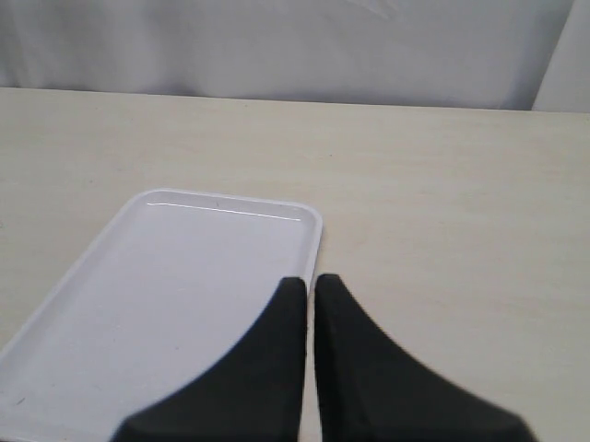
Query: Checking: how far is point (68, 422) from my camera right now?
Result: Close to 0.27 m.
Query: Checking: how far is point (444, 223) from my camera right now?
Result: Close to 0.44 m.
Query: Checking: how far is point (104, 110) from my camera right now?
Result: Close to 0.64 m.
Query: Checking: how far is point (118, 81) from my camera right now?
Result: Close to 0.68 m.
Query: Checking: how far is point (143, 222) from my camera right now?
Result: Close to 0.43 m.
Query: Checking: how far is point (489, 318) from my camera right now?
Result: Close to 0.35 m.
